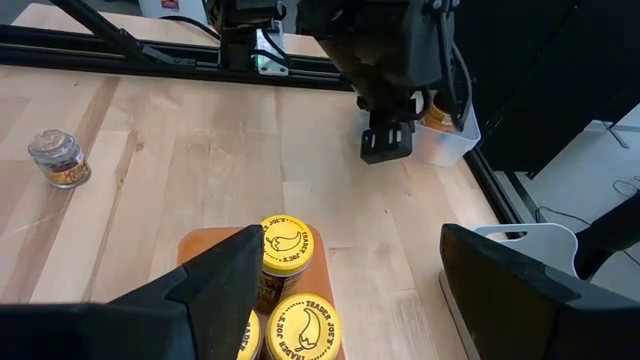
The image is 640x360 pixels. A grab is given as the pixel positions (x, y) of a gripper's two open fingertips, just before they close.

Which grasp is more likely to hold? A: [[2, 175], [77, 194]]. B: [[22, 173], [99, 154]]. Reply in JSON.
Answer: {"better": "B", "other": "misses"}

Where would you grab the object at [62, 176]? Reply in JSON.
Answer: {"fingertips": [[27, 173], [93, 150]]}

